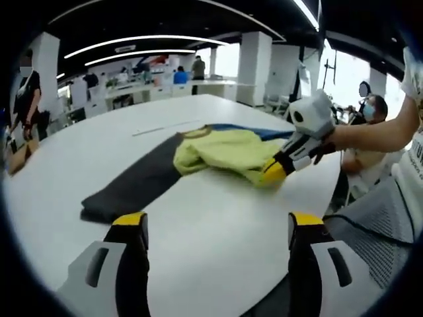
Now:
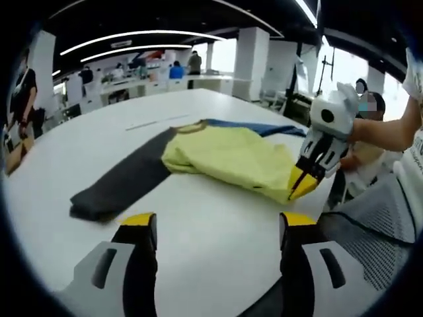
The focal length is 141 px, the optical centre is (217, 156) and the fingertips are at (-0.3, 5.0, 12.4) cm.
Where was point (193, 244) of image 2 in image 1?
[202, 243]
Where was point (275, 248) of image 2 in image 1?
[284, 248]
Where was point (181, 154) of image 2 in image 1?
[190, 158]
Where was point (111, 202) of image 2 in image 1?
[123, 205]
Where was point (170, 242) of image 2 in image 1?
[181, 241]
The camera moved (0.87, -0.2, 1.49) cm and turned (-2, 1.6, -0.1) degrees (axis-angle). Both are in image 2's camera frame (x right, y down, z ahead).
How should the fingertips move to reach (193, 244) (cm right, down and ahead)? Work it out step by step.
Match in image 1: (202, 243)
Lens distortion: too large to triangulate
Depth: about 16.4 cm
Right of the camera: about -3.3 cm
Down from the camera: about 12.2 cm
Offset = (right, down, depth) - fingertips = (-3.3, 12.2, 16.4) - (-0.3, 5.0, 12.4) = (-3.0, 7.2, 4.0) cm
Is that point where the fingertips would close? no
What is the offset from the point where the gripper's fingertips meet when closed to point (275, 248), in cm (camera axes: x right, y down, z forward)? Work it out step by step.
Match in image 1: (284, 248)
Lens distortion: too large to triangulate
Depth: about 16.0 cm
Right of the camera: about 8.6 cm
Down from the camera: about 13.6 cm
Offset = (right, down, depth) - fingertips = (8.6, 13.6, 16.0) - (-0.3, 5.0, 12.4) = (8.9, 8.6, 3.6) cm
Is that point where the fingertips would close? no
